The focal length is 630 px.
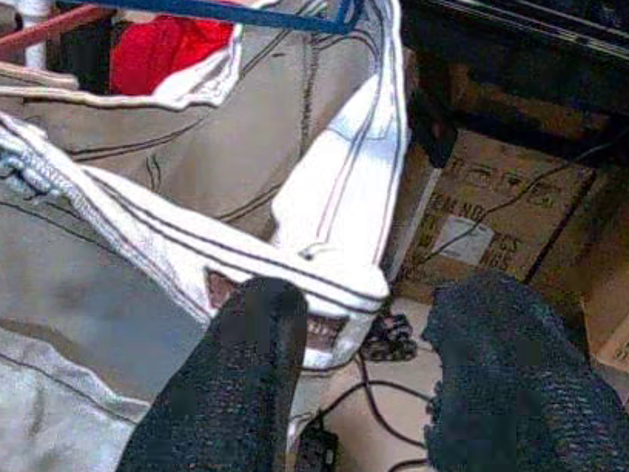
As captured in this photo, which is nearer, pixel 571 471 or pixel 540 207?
pixel 571 471

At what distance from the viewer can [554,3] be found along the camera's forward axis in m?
0.709

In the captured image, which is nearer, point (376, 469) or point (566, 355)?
point (566, 355)

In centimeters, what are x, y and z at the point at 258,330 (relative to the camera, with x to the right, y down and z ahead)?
(-0.7, 1.2, 7.8)

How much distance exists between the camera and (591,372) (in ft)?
0.240

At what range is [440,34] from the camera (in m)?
0.687

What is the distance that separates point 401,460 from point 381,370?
0.175 m

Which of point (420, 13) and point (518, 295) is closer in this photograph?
point (518, 295)

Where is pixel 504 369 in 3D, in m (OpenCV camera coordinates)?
(0.023, 0.016, 0.074)

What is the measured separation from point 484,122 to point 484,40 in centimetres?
40.7

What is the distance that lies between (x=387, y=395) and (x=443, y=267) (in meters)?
0.285

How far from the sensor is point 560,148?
106.6 cm

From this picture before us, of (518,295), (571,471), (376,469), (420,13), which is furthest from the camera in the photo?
(376,469)

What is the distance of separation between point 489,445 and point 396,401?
3.484 feet

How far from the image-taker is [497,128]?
3.501 ft

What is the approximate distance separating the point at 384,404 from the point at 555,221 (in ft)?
1.499

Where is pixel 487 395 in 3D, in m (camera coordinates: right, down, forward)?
(0.021, 0.020, 0.076)

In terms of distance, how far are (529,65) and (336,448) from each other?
0.638 m

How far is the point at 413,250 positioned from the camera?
1.213 meters

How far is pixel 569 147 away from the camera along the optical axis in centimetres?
107.2

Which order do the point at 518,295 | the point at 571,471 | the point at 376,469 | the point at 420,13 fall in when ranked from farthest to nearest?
1. the point at 376,469
2. the point at 420,13
3. the point at 518,295
4. the point at 571,471

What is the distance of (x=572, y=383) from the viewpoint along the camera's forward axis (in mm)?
65

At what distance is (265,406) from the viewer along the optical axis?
67 mm
